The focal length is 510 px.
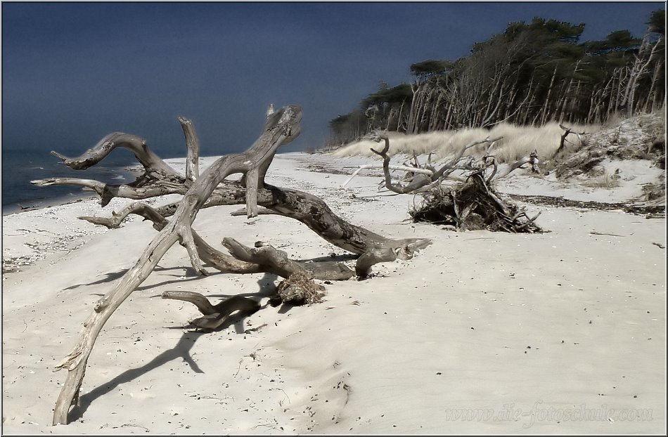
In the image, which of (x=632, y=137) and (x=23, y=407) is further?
(x=632, y=137)

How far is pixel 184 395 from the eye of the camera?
3.57 m

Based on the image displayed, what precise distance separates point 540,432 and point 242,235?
6836 mm

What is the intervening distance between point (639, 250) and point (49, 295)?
7512 millimetres

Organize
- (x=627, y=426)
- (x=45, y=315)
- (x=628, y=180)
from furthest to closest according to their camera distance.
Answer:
(x=628, y=180) > (x=45, y=315) > (x=627, y=426)

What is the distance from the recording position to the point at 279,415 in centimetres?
321

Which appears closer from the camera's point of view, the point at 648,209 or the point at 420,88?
the point at 648,209

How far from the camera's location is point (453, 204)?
28.9 ft

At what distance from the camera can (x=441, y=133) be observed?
31.2 metres

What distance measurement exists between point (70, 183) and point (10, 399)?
311 cm

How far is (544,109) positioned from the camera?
101ft

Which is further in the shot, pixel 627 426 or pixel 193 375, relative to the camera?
pixel 193 375

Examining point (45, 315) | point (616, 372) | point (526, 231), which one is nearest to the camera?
point (616, 372)

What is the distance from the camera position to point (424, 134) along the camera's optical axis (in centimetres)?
3341

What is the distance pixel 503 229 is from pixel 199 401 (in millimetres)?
6202

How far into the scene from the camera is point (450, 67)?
141 feet

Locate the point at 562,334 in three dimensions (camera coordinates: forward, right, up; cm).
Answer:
(393, 175, -89)

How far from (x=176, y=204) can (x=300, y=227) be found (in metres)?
3.02

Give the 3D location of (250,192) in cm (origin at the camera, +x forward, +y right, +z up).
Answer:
(457, -74, 24)

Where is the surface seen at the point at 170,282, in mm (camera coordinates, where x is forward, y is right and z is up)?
(6344, -2021, -795)

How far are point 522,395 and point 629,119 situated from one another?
16.3 metres

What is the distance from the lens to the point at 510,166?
941cm

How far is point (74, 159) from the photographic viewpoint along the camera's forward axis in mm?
4871
